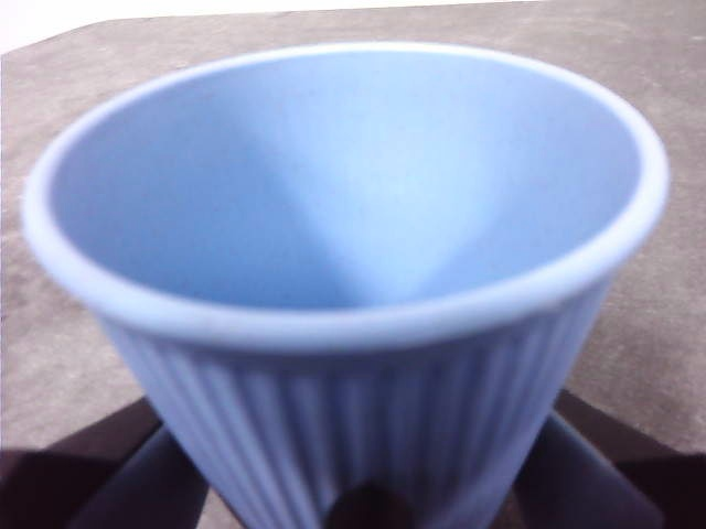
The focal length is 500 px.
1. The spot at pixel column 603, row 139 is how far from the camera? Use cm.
7.0 cm
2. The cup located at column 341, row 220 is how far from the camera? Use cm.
11.4 cm
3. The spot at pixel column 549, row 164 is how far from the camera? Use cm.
8.3 cm
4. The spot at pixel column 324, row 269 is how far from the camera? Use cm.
11.9 cm
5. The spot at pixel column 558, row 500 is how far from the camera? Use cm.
8.3 cm
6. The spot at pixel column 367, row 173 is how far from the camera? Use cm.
10.9 cm
